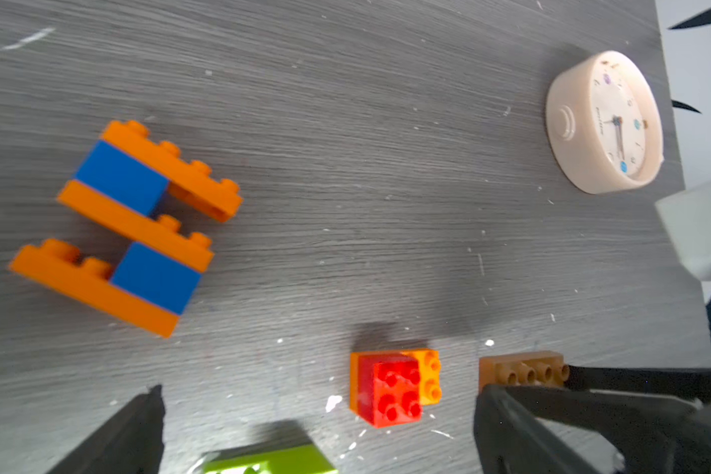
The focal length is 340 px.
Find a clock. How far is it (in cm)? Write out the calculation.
Location: (607, 120)
Edge pixels: (580, 62), (625, 189)
Span in the image = √((625 - 580)² + (189 - 62)²) = 135 px
Actual span ≈ 12.0 cm
Depth = focal length × actual span / span in the image = 340 × 12.0 / 135 = 30.2 cm
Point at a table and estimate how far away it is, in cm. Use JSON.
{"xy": [344, 88], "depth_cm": 23.7}
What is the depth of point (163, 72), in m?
0.188
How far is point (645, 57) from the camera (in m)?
0.449
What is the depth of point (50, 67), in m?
0.166
